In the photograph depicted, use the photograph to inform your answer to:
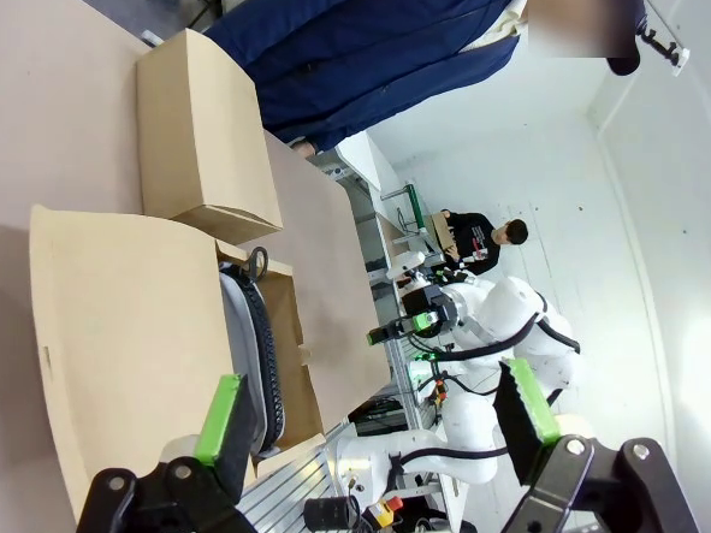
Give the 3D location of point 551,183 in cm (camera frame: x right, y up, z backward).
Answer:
(173.1, 73.1, -354.5)

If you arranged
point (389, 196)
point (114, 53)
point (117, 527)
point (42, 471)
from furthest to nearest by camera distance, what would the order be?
point (389, 196) → point (114, 53) → point (42, 471) → point (117, 527)

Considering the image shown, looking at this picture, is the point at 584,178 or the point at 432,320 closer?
the point at 432,320

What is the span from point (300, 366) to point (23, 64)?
0.494 meters

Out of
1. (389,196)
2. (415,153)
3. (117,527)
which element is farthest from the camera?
(415,153)

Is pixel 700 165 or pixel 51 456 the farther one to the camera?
pixel 700 165

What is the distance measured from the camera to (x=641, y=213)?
3.078 meters

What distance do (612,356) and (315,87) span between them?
3.401 meters

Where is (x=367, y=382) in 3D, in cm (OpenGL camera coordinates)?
(2.9, -27.5, -101.7)

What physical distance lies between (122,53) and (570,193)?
3754mm

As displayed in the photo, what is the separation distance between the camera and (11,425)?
236 millimetres

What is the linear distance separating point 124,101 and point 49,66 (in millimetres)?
118

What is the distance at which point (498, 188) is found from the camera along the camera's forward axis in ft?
12.062

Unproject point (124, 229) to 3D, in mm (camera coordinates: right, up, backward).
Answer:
(-187, 30, -319)

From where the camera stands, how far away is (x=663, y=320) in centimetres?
296.1

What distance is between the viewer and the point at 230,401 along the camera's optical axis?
11.8 centimetres

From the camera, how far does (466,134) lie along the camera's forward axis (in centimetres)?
362.9

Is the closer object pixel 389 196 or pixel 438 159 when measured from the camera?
pixel 389 196

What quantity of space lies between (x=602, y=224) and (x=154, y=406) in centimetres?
384.5

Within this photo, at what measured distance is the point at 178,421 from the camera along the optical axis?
0.309 metres

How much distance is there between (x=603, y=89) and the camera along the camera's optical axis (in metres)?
3.181

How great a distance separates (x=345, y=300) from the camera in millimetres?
1025

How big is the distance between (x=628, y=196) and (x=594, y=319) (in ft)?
3.611
